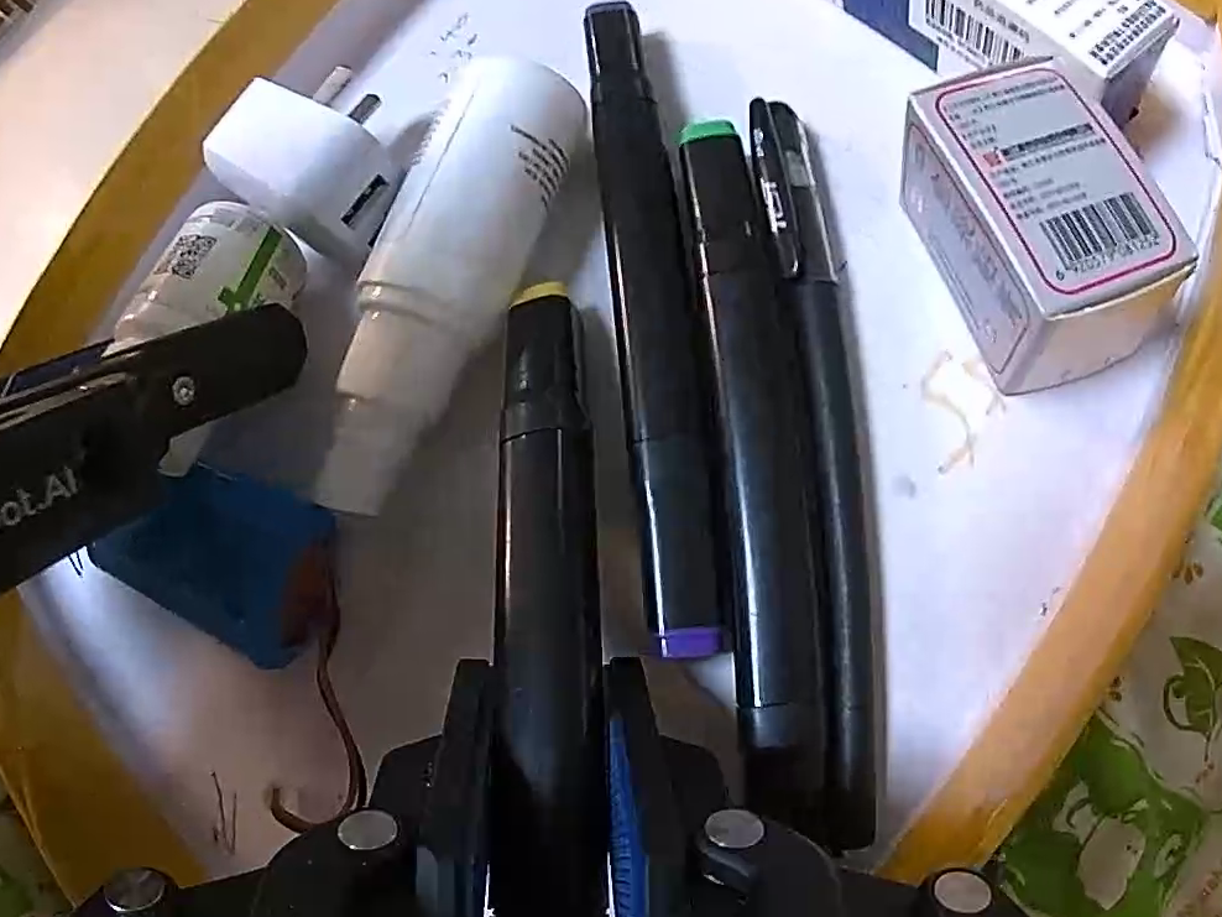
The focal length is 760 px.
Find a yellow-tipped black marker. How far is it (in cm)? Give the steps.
Pixel: (547, 647)
Opposite edges: (493, 723), (605, 722)
Size in the image = √((605 − 493)² + (723 − 722)²) = 112 px
Real size ≈ 1.5 cm
Distance = focal length × real size ÷ size in the image = 760 × 1.5 ÷ 112 = 10.2 cm
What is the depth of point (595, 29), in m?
0.15
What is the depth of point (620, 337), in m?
0.13
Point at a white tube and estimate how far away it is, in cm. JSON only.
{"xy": [450, 275], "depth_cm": 13.3}
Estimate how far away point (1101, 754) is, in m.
0.10
